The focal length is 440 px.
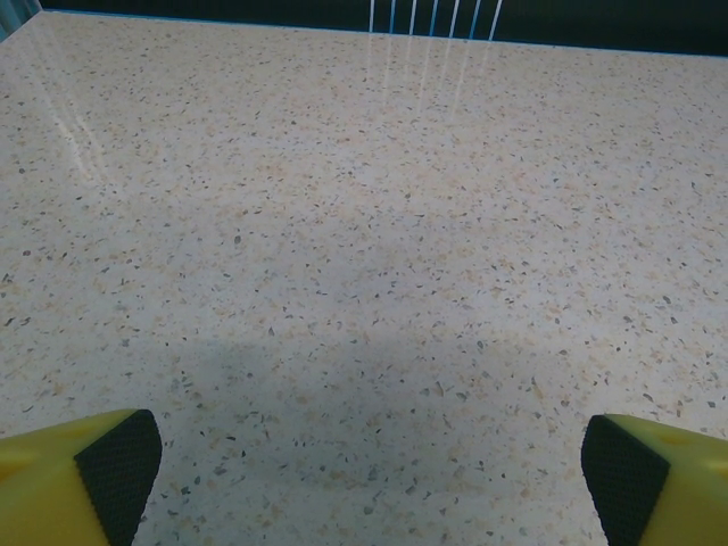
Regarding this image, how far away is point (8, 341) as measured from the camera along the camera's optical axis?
18.3cm

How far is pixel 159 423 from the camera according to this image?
0.17 metres

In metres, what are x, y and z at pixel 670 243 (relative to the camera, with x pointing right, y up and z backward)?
(0.165, 0.015, -0.236)

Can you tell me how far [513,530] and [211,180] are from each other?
222mm

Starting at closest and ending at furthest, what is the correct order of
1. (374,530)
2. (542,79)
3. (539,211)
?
(374,530)
(539,211)
(542,79)

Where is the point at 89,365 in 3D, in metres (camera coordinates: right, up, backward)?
(-0.111, -0.038, -0.178)

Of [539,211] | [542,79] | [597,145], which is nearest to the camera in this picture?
[539,211]

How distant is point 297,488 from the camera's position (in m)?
0.15

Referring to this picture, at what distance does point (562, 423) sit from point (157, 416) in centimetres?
15.6

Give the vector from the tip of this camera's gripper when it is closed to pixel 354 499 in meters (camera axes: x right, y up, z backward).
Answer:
(-0.005, -0.044, -0.058)

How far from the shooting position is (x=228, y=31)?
0.37 metres

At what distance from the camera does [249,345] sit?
187 millimetres

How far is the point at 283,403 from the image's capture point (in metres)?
0.17

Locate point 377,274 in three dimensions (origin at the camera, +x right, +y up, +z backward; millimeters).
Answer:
(6, -1, -214)

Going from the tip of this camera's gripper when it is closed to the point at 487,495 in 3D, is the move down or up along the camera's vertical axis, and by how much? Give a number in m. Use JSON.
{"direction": "down", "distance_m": 0.044}

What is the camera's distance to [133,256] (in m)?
0.21

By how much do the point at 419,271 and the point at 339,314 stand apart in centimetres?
4.6

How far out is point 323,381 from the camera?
0.585 ft

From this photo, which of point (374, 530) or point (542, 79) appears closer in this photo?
point (374, 530)

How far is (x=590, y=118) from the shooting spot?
311mm

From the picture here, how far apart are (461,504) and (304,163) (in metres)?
0.20

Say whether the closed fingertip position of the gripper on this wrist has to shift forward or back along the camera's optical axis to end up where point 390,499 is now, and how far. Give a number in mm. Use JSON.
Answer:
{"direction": "forward", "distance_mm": 59}

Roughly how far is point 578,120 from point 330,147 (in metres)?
0.18

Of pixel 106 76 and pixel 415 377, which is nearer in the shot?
pixel 415 377

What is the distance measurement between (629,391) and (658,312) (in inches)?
1.95

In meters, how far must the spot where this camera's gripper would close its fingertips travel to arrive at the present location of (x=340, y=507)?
0.07

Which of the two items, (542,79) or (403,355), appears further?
(542,79)
